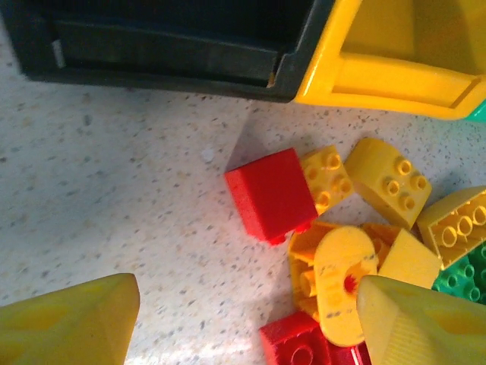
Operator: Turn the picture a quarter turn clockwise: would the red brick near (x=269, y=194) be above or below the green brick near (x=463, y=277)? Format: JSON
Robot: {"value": "above"}
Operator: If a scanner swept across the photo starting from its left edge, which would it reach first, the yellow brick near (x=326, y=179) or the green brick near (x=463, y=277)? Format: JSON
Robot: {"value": "the yellow brick"}
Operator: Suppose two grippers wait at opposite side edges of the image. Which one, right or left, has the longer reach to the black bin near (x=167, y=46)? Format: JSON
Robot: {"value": "right"}
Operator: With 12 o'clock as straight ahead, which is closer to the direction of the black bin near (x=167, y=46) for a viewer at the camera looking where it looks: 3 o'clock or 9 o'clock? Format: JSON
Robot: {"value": "9 o'clock"}
